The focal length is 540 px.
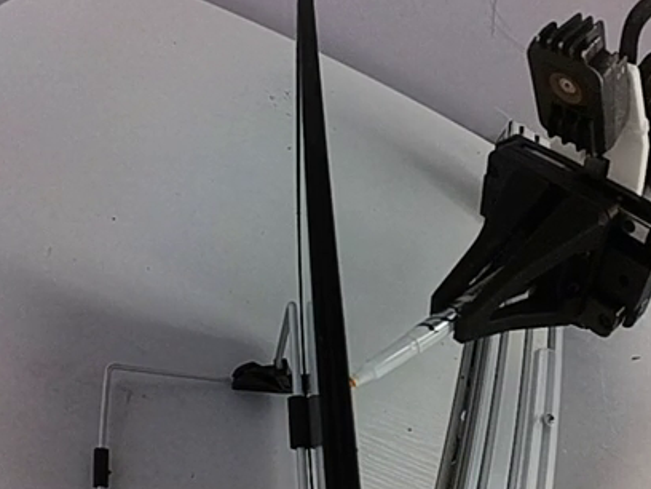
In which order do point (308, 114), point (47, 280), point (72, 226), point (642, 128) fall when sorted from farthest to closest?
point (72, 226)
point (47, 280)
point (642, 128)
point (308, 114)

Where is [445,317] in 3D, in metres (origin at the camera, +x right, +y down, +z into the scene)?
(0.047, 0.029, 0.210)

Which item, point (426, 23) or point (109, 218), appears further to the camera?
point (426, 23)

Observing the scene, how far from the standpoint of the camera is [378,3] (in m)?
0.720

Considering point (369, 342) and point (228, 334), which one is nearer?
point (228, 334)

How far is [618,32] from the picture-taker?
63.5cm

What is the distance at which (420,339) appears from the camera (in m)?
0.203

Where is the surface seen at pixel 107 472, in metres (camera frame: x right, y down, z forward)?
(-0.150, 0.153, 0.328)

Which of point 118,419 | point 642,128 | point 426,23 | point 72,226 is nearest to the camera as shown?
point 642,128

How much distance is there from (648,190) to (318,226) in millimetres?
214

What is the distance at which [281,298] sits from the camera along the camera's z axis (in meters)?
0.471

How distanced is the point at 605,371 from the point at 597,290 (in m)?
0.377

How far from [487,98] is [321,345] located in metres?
0.744

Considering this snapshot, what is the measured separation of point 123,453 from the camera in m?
0.344

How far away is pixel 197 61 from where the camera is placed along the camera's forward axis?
2.129ft

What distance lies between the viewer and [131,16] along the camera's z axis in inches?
26.42

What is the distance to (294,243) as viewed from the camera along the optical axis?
0.514 meters

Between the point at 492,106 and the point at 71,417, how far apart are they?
683 mm

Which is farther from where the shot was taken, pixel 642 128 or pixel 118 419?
pixel 118 419

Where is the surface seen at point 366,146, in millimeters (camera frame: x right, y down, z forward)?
(49, -119, 650)

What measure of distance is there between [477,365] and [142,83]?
47.7 cm

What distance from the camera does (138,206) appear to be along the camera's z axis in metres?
0.480

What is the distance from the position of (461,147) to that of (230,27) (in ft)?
1.200
